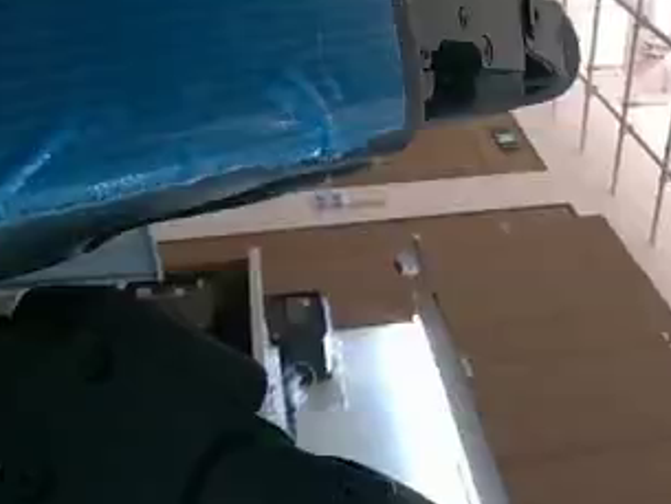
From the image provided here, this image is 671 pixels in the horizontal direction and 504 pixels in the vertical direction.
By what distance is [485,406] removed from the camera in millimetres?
3113

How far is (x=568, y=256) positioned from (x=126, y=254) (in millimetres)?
3069

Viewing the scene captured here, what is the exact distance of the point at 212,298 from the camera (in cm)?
361.6

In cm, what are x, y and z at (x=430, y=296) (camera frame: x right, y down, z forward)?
(40.6, 19.0, 366.6)

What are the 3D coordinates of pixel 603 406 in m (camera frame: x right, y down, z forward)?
(0.995, 0.569, 3.083)

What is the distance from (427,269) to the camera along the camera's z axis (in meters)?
3.83

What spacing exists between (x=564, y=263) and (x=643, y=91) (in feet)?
4.88

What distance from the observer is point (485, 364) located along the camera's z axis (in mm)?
3306

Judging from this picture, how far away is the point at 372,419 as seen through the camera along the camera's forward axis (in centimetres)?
326.7

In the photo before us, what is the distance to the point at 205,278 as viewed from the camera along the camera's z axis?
370.9cm

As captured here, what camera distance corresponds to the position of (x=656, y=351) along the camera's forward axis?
10.948 feet

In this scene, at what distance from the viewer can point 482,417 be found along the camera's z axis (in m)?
3.07

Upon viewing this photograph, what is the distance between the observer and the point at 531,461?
288.2 centimetres

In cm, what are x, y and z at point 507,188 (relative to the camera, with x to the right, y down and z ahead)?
(90.8, -33.3, 454.5)
